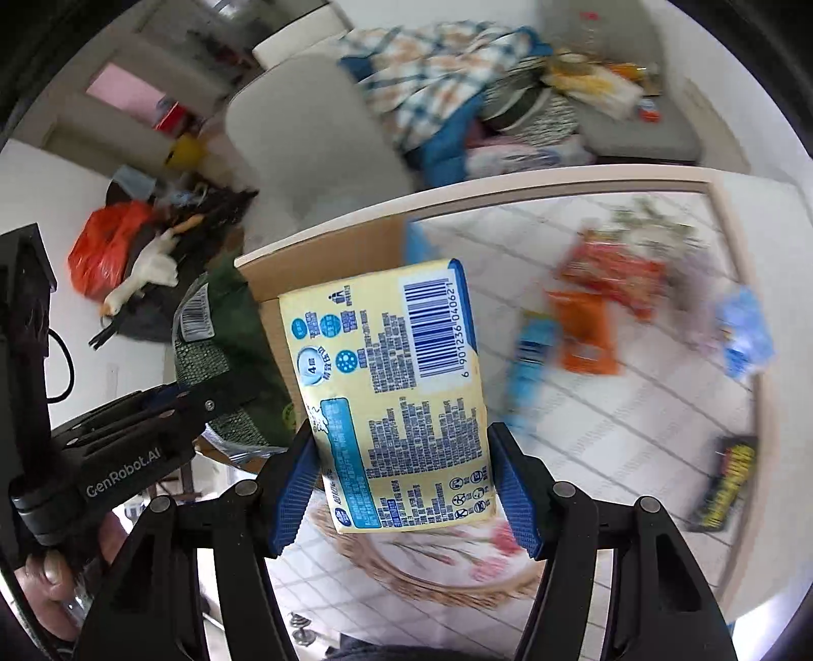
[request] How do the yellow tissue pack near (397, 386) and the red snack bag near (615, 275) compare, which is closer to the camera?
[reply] the yellow tissue pack
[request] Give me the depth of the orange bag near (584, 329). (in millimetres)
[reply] about 260 mm
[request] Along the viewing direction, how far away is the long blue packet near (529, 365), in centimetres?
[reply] about 29.3 cm
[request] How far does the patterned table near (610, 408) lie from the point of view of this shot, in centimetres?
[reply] about 26.8 cm
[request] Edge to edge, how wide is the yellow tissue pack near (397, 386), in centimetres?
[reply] about 6.3 cm
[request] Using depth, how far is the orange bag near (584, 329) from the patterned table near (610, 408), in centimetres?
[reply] about 9.1 cm
